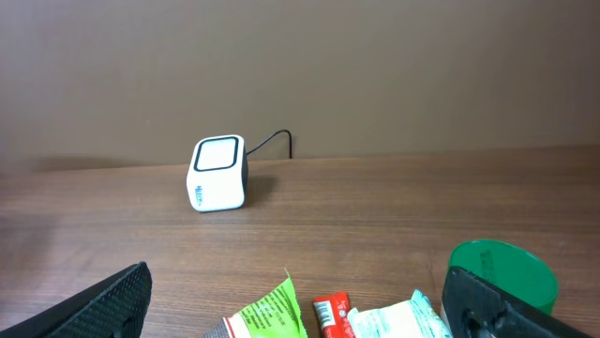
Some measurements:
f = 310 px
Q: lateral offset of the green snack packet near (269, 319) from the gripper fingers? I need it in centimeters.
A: I'd say 2.5 centimeters to the left.
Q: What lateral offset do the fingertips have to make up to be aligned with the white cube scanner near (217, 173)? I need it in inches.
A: I'd say 5.0 inches to the left.
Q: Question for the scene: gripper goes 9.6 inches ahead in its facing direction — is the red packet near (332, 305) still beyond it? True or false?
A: false
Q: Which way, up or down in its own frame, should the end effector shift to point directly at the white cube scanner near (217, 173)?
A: It's down.
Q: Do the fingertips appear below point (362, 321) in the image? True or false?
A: False.
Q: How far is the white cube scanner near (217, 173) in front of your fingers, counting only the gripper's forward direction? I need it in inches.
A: 14.3 inches or so.
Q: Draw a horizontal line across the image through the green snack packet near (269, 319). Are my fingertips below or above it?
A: The fingertips appear above the green snack packet near (269, 319) in the image.
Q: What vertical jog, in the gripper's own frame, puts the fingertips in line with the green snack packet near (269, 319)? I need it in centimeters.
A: The gripper should go 15.9 centimeters down.
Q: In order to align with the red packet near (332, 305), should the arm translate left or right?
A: Easy: right.
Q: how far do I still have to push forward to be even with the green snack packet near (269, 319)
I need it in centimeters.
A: 11.4 centimeters or so.
